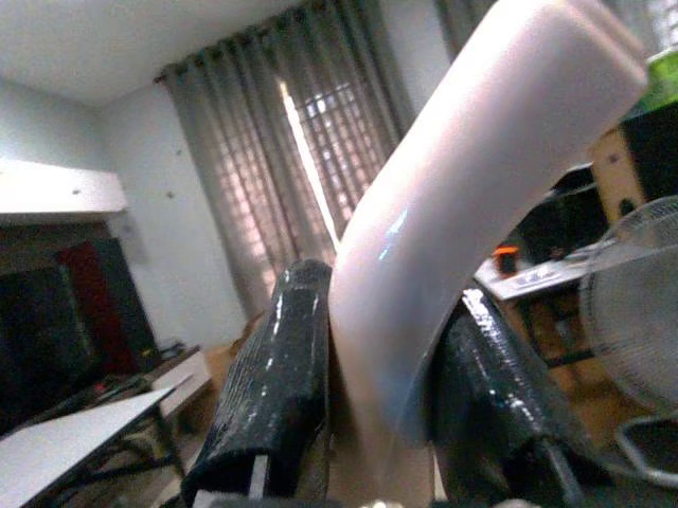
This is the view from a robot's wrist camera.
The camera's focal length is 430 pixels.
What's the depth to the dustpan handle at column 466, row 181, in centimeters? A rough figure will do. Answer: 6 cm
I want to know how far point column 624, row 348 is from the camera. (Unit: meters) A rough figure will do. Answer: 0.80 m
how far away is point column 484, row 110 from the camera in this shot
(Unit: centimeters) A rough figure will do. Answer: 6 cm
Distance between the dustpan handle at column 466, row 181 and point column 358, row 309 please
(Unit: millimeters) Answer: 25 mm
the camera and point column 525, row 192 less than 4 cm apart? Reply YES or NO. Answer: NO
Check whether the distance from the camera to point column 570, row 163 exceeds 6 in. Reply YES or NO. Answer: NO
